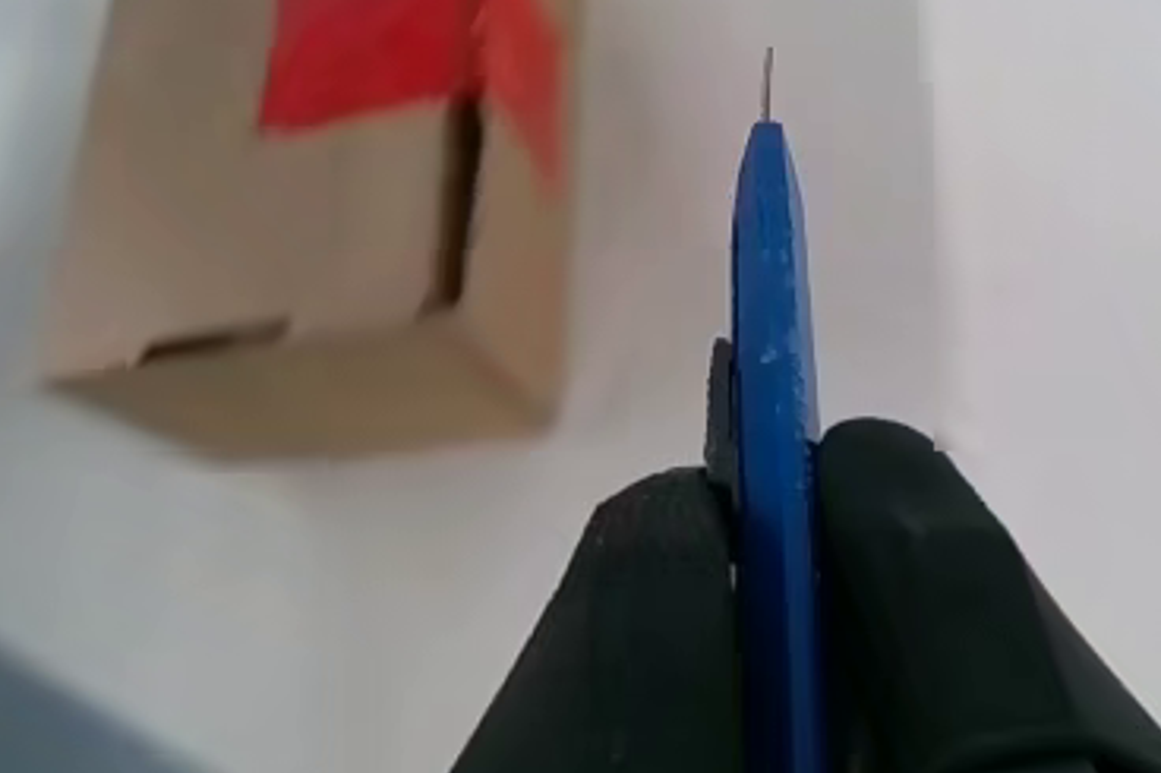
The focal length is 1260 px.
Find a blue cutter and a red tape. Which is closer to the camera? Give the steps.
Blue cutter: pixel (765, 370), depth: about 9.1 cm
Red tape: pixel (411, 20), depth: about 25.3 cm
Comparison: 9.1 < 25.3
Closer to the camera: blue cutter
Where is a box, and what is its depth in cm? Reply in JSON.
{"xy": [313, 257], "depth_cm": 23.9}
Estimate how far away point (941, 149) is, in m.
0.269
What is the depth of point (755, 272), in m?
0.100
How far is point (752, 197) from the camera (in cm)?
10.8
